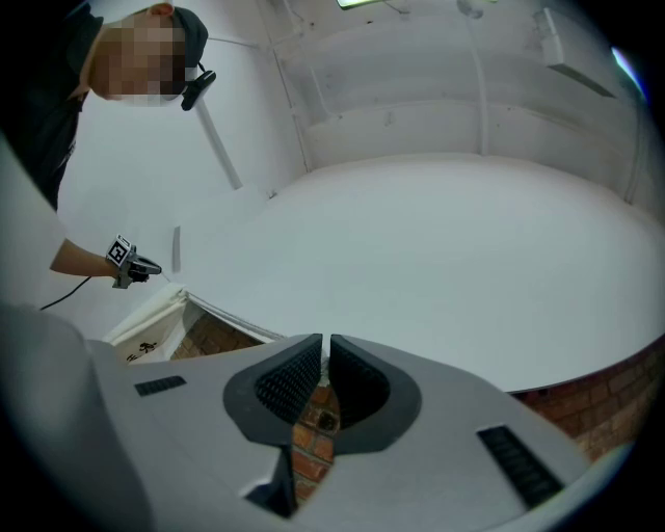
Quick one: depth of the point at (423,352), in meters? 0.203 meters.
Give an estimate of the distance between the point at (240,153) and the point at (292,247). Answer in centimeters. 97.1 centimeters.
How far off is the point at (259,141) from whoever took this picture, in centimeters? 103.9 centimeters.
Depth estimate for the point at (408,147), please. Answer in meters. 1.197 meters.
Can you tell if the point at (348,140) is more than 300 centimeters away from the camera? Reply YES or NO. NO.
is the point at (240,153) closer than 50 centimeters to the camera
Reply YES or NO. NO.
